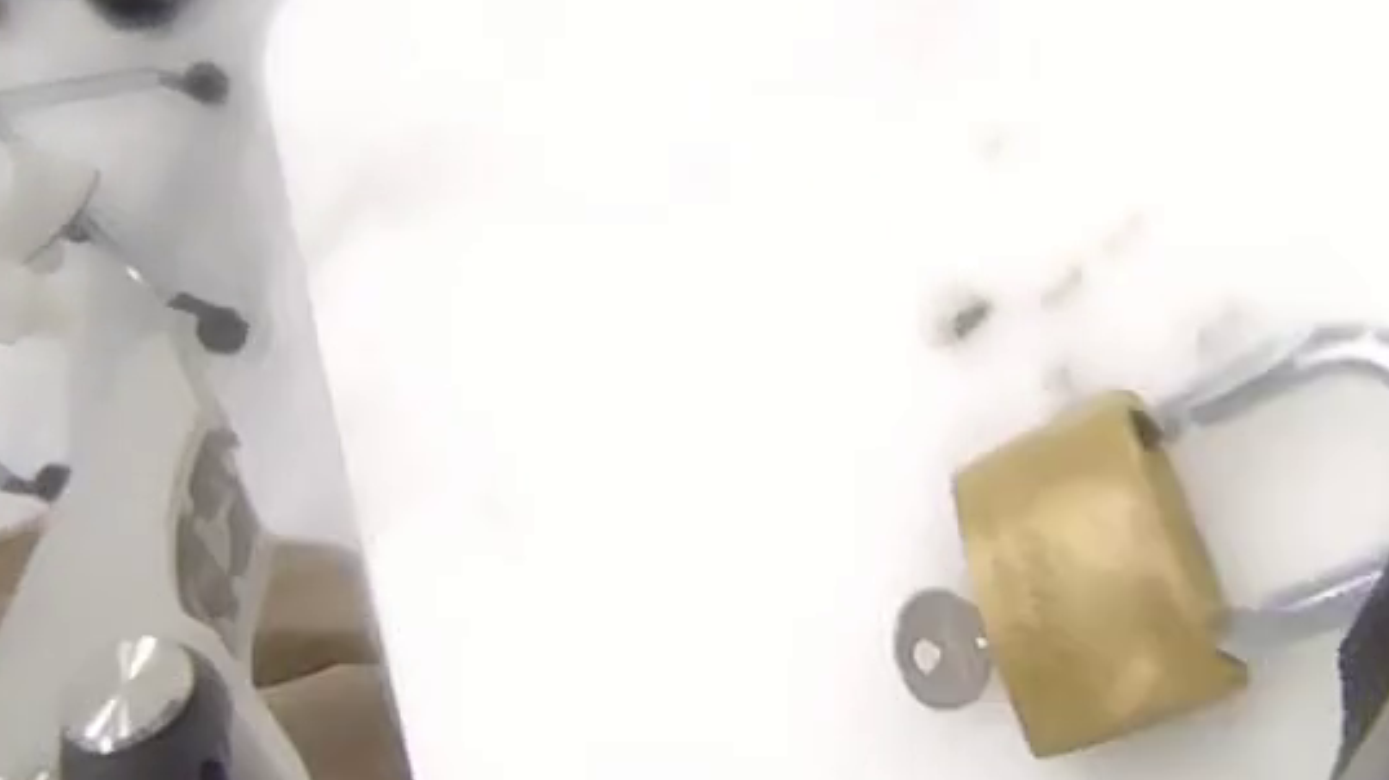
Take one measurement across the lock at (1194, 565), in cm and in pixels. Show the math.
Real span ≈ 4.3 cm
Opposite edges: (1132, 394), (1239, 687)
Span in pixels = √((1239 - 1132)² + (687 - 394)²) = 312 px
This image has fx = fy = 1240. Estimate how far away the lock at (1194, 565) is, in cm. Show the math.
Distance from the camera = focal length · real span / span in pixels = 1240 · 4.3 / 312 = 17.1 cm
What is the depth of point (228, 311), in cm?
167.9
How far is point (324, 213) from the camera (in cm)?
38.8
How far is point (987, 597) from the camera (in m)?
0.187
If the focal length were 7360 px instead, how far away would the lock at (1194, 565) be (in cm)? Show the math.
Distance from the camera = focal length · real span / span in pixels = 7360 · 4.3 / 312 = 101.4 cm
